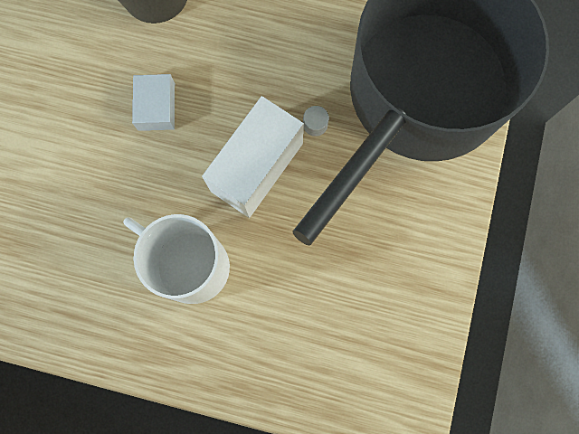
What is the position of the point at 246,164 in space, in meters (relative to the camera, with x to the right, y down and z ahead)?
(-0.046, -0.057, 0.641)

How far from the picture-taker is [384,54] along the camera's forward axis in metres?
0.738

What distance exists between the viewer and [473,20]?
0.729 metres

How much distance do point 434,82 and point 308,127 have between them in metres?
0.170

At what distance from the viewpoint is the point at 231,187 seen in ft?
2.086

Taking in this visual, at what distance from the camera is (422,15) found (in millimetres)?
748

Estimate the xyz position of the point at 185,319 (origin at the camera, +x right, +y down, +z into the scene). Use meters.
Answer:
(-0.119, 0.118, 0.681)

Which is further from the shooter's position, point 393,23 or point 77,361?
point 393,23

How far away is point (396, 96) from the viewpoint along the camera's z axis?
72.8 cm

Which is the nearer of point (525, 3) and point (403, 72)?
point (525, 3)

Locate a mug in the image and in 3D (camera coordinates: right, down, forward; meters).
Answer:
(179, 259), at (-0.128, 0.049, 0.690)

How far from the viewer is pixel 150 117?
2.293 feet

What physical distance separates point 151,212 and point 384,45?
353mm

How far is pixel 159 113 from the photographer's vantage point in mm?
700

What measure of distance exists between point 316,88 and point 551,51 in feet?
3.344

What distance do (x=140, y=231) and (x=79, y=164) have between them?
170 mm

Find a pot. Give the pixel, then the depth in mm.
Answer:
(434, 83), 730 mm

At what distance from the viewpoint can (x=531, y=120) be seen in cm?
146.2

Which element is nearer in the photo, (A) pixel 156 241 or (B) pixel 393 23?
(A) pixel 156 241
